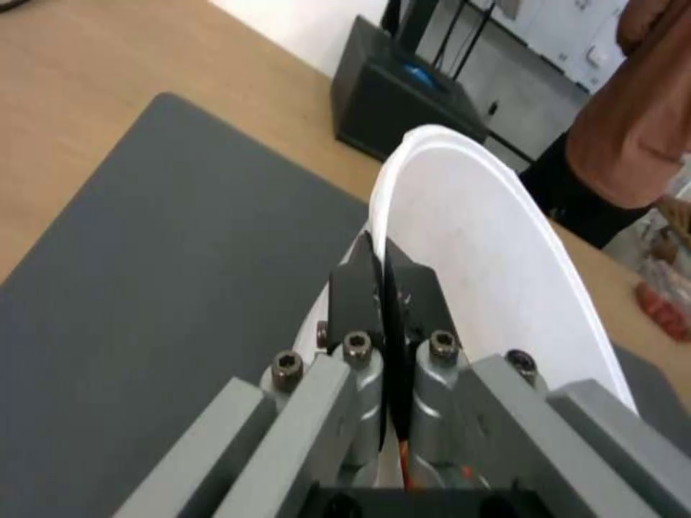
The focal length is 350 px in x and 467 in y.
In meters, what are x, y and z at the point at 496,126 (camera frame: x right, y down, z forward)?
(1.290, -0.855, 2.969)

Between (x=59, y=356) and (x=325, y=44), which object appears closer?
(x=59, y=356)

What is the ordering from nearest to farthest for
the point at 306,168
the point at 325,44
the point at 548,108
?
1. the point at 306,168
2. the point at 325,44
3. the point at 548,108

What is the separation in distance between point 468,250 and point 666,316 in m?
0.714

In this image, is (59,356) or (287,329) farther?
(287,329)

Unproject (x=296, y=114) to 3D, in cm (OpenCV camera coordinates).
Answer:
(-6.5, -14.8, 47.3)

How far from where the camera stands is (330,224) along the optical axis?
37.8 centimetres

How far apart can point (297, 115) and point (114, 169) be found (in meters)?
0.245

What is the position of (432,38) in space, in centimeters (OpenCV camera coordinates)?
(66.4, -125.7, 262.5)

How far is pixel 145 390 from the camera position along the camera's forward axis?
210 mm

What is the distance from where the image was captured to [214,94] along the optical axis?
0.410m

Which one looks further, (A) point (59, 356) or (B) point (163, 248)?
(B) point (163, 248)

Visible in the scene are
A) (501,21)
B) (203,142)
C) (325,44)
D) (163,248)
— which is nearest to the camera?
(163,248)

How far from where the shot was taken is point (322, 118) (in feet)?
1.637

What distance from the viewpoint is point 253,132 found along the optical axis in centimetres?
40.5

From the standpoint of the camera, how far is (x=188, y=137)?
1.138 feet

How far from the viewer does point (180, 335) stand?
237 millimetres

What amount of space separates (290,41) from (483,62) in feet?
8.563

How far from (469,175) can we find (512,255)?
54 millimetres

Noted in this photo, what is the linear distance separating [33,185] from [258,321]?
0.174 metres

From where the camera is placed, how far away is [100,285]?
0.230 m

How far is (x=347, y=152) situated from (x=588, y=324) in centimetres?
33.3

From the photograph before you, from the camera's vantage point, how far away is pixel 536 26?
7.935ft
